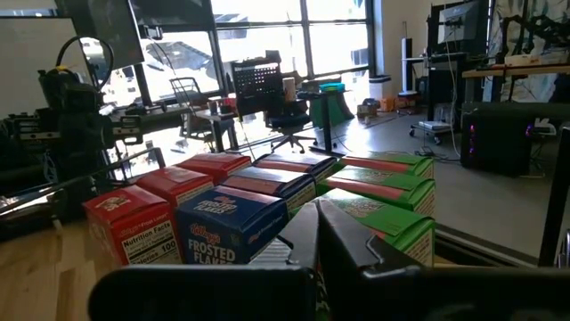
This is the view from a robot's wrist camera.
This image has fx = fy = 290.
Q1. Compare the depth of point <534, 209> and point <541, 170>; which is closer to the camera? Use a full sentence.
A1. Of point <534, 209> and point <541, 170>, the lower depth value goes to point <534, 209>.

Q2. What distance separates point <460, 197> from the camera? Report lengths in cm. Roughly is fine. Use a full sentence.
A2. In camera coordinates, point <460, 197> has a depth of 223 cm.

Q3. I'm trying to tell which is farther from the camera, point <451, 114> or point <477, 157>. Use a full sentence.
A3. When point <451, 114> and point <477, 157> are compared by camera distance, the farther is point <451, 114>.

